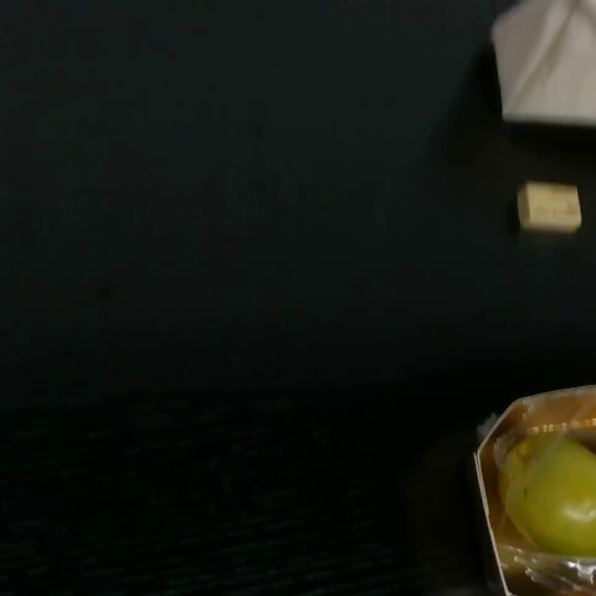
Could you tell me the width of the eraser? Answer in a sentence. It's about 0.038 metres across.
From the camera, how far is the eraser? Tell me briefly. 0.435 metres, roughly.
